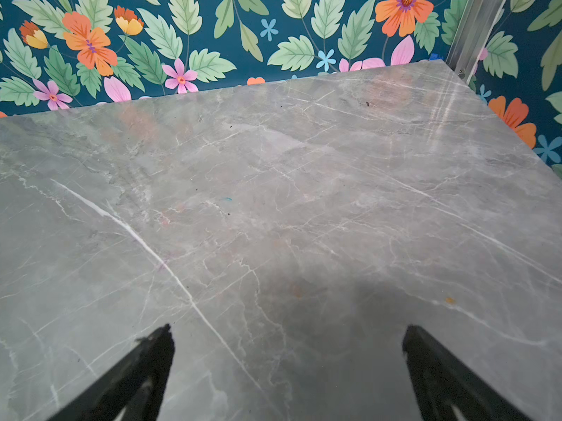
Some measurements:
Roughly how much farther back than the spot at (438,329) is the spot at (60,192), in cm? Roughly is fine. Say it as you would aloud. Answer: thirteen centimetres
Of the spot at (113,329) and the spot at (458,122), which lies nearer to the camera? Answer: the spot at (113,329)
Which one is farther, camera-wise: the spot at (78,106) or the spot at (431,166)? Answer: the spot at (78,106)
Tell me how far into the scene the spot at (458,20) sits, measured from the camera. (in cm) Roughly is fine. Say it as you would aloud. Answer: thirty-five centimetres
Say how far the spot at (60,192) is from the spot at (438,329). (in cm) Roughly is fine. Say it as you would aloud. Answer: thirty-nine centimetres
